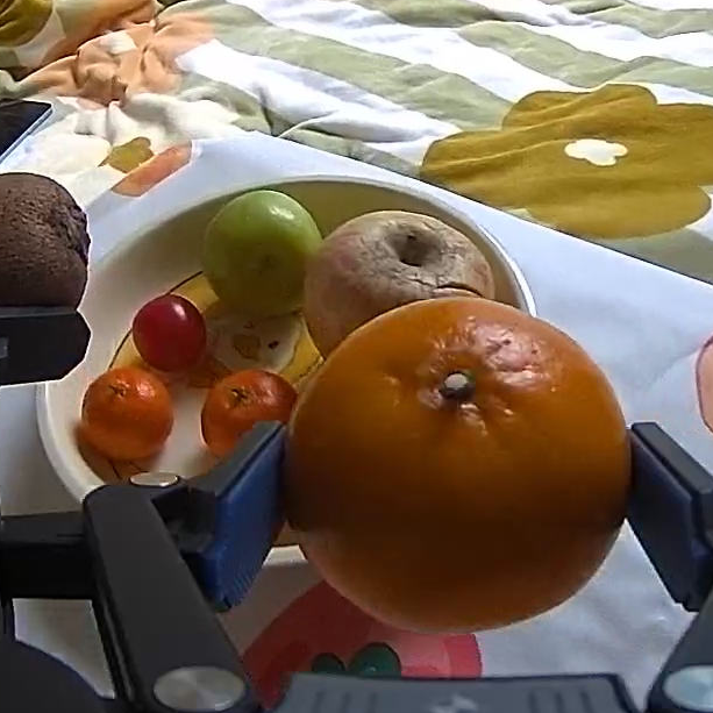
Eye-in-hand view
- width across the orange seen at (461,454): 0.050 m.
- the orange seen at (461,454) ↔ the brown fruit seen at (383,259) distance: 0.196 m.
